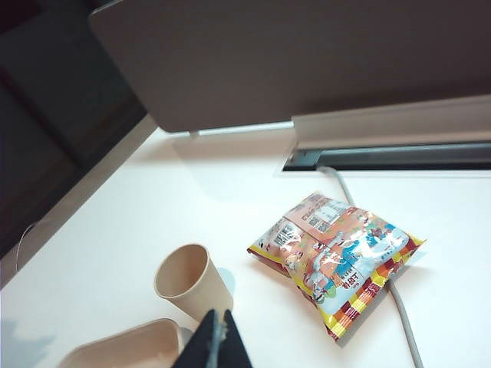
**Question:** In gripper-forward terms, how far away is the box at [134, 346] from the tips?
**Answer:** 20.8 cm

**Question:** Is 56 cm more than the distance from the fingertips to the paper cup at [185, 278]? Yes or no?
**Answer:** yes

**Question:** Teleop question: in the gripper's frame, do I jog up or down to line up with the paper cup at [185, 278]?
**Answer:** down

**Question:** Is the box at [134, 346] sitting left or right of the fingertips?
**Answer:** left

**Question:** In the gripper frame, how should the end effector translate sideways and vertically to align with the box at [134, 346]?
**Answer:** 14.3 cm to the left; 33.1 cm down

